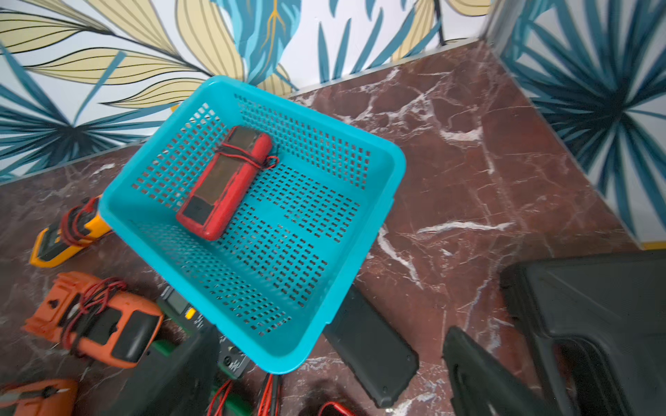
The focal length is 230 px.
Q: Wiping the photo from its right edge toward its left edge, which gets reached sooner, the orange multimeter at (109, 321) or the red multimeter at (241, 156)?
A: the red multimeter
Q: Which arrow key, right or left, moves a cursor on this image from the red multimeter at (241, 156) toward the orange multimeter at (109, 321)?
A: left
